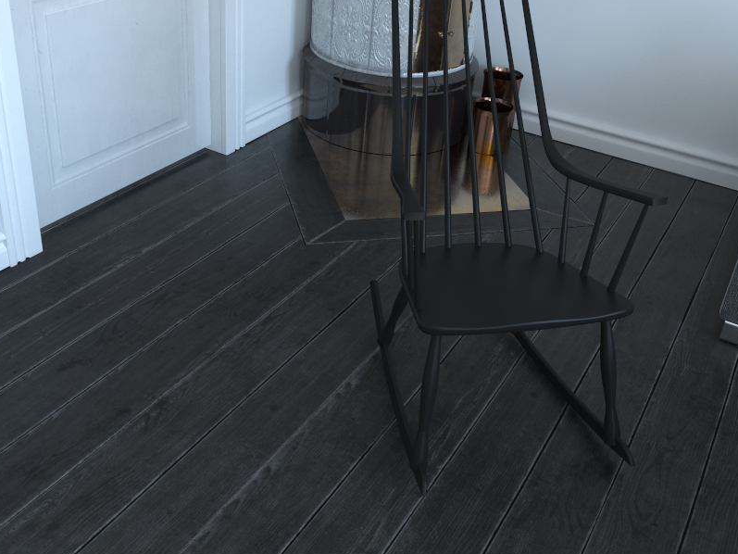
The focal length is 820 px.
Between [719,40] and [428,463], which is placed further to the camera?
[719,40]

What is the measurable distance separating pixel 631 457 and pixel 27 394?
4.83 feet

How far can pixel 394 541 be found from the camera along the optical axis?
70.0 inches

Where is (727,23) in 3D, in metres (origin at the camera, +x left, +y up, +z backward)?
(-1.37, 0.97, -3.10)

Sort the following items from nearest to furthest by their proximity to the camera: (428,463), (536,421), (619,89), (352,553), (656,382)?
(352,553), (428,463), (536,421), (656,382), (619,89)

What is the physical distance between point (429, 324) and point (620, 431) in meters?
0.68

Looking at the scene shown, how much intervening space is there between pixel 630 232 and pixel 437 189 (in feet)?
2.37

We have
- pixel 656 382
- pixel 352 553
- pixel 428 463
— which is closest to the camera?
pixel 352 553

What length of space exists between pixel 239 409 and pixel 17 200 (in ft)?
3.25

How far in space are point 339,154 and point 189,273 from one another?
3.44 ft

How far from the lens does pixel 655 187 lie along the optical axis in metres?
3.33

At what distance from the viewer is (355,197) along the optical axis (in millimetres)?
3042

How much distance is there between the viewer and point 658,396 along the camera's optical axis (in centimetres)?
224

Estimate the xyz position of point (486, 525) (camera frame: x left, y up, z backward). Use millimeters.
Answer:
(-255, -538, -1834)

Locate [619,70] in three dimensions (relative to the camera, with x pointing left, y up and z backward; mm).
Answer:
(-1049, 862, -3386)

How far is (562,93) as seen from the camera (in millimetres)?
3556

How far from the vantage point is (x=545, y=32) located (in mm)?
3468

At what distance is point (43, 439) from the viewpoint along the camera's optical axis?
1.92m

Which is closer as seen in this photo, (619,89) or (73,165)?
(73,165)

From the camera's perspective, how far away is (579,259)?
2.80 meters

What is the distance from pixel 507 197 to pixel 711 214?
78cm

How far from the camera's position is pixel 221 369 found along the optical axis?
2.18m

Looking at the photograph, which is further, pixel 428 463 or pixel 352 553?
pixel 428 463
